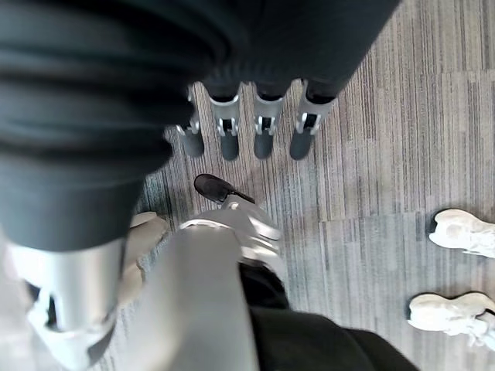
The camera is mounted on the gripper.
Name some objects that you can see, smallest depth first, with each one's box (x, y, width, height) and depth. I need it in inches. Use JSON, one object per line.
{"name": "white sneaker", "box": [429, 209, 66, 49], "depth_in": 22.7}
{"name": "white sneaker", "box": [408, 292, 87, 59], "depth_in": 23.6}

